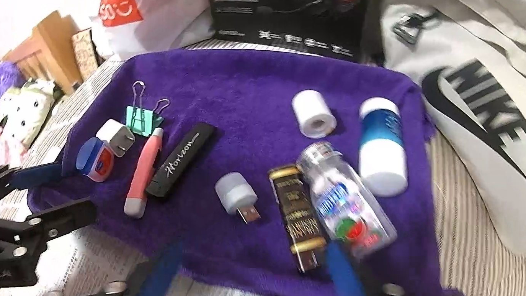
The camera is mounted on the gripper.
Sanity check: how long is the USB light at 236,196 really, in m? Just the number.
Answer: 0.035
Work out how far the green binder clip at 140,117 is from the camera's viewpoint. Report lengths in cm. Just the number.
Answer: 20.8
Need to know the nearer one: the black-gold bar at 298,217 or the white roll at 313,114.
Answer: black-gold bar
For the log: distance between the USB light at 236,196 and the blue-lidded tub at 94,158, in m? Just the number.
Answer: 0.136
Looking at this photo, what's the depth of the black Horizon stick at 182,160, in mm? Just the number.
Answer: 182
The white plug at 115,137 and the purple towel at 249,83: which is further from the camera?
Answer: purple towel
